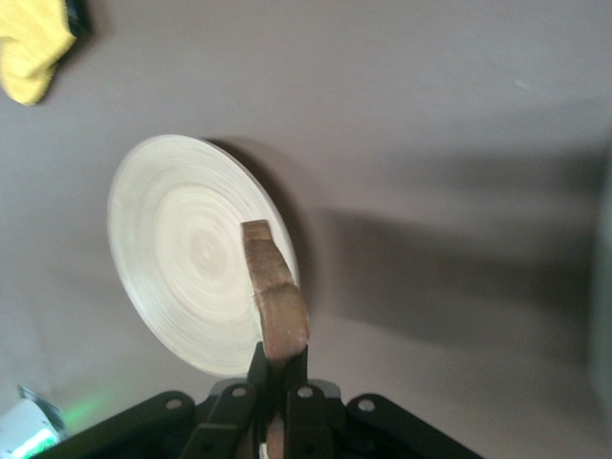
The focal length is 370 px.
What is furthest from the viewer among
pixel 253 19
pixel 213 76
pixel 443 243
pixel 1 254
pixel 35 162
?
pixel 1 254

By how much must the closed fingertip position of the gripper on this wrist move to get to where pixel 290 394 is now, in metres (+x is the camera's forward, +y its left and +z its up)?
(-0.046, -0.005, 0.008)

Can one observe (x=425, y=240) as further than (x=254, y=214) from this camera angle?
No

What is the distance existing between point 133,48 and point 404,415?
515 millimetres

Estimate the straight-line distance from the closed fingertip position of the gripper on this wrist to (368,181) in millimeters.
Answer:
231

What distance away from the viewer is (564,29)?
259 millimetres

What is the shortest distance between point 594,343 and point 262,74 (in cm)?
38.8

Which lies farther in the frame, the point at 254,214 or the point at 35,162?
the point at 35,162

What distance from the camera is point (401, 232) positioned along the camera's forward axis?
354mm

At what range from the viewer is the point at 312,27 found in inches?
13.57

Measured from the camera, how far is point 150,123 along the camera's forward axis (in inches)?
18.78

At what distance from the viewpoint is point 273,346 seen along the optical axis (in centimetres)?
14.7

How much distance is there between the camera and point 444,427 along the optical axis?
0.385 metres

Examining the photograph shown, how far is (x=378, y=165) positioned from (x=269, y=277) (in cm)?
21.6

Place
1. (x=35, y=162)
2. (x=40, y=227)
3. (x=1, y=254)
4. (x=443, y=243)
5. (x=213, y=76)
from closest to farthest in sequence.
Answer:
1. (x=443, y=243)
2. (x=213, y=76)
3. (x=35, y=162)
4. (x=40, y=227)
5. (x=1, y=254)

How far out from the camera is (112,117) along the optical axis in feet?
1.670

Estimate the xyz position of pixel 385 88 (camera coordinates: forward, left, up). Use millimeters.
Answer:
(327, -69, 127)

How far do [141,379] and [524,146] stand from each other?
67.4 cm

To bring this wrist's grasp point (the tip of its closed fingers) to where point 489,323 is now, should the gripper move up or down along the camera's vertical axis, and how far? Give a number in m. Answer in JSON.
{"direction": "down", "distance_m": 0.025}

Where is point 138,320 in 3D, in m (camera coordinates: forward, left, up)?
(0.608, 0.281, -0.148)

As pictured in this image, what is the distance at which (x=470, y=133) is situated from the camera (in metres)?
0.304

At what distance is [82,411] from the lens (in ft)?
2.639

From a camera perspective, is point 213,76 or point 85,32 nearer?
point 213,76

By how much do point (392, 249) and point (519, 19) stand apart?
21.0cm

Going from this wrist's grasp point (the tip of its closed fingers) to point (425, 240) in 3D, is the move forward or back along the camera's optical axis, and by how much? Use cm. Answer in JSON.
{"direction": "forward", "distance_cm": 18.1}

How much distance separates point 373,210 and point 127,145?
36.0 cm

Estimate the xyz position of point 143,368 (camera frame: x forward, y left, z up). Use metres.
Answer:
(0.636, 0.285, -0.238)
